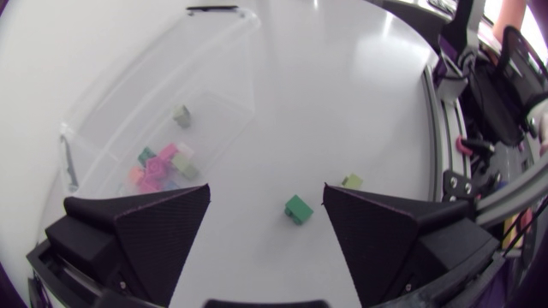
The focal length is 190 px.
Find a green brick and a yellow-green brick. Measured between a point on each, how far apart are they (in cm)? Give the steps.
Green brick: pixel (299, 208), depth ≈ 21.8 cm
Yellow-green brick: pixel (351, 180), depth ≈ 22.5 cm
Gap across the image ≈ 7.5 cm
Depth gap = 22.5 − 21.8 = 0.7 cm
Distance = √(gap across the image² + depth gap²) = √(7.5² + 0.7²) = 7.5 cm
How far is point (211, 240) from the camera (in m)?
0.235
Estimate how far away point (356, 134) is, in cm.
29.1
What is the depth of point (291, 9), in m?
0.565
